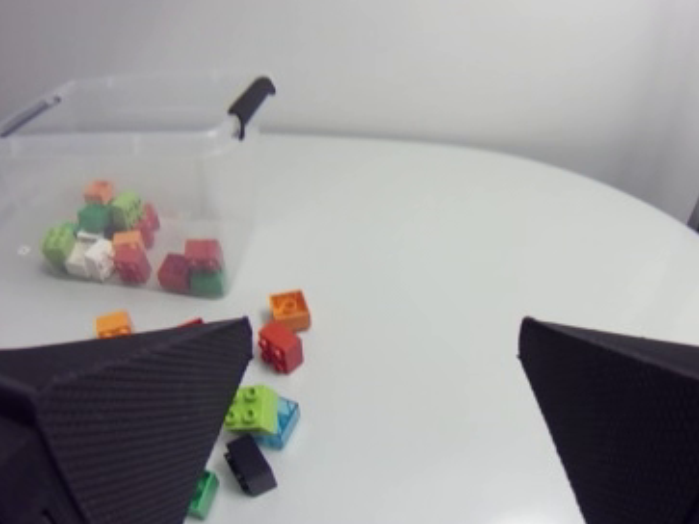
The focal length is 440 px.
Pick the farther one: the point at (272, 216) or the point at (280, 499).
point at (272, 216)

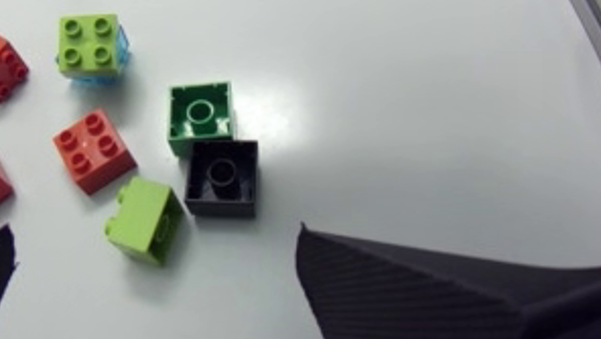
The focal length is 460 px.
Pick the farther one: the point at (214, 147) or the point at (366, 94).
point at (366, 94)

